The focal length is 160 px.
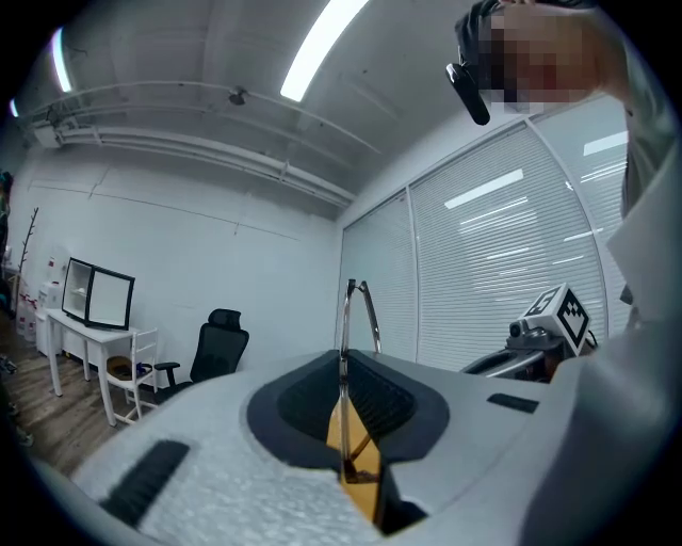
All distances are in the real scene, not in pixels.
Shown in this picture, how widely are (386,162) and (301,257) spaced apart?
5.248 feet

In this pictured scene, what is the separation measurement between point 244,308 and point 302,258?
0.942 meters

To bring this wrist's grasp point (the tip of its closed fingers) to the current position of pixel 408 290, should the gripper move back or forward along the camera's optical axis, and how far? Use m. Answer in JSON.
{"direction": "forward", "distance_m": 1.053}

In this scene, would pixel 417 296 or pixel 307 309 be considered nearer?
pixel 417 296

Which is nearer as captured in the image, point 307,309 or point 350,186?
point 307,309

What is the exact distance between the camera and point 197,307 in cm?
135.5

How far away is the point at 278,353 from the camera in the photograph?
1702 millimetres

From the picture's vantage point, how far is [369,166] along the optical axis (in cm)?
195.6

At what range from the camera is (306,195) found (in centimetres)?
233.7

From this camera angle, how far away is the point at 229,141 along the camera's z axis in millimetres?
1629

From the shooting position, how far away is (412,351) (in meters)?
1.011

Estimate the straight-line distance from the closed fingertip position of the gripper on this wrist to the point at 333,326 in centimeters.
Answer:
205.8

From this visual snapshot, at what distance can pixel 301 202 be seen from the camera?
226.2 cm

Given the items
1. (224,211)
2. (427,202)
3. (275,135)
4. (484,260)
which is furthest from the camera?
(275,135)

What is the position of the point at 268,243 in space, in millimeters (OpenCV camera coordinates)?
(-922, -359, 1895)

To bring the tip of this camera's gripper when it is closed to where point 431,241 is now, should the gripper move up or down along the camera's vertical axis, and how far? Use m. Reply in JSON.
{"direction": "up", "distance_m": 0.279}

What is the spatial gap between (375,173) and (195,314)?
2642 millimetres

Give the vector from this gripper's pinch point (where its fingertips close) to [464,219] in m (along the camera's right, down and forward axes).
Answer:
(0.800, -0.405, 0.773)

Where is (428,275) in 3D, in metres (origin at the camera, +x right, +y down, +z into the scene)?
(0.613, 0.024, 1.047)

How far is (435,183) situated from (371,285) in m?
1.054

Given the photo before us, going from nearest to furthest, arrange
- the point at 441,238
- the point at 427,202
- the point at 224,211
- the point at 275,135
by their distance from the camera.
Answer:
the point at 441,238
the point at 427,202
the point at 224,211
the point at 275,135

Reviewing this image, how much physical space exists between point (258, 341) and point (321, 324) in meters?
0.788

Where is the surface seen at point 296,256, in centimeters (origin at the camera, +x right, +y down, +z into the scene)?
(-58.7, -20.7, 205.5)

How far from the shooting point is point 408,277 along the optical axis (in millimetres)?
1185

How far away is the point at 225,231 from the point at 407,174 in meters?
2.098

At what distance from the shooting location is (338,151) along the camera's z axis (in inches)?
84.14

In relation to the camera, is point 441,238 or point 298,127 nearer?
point 441,238
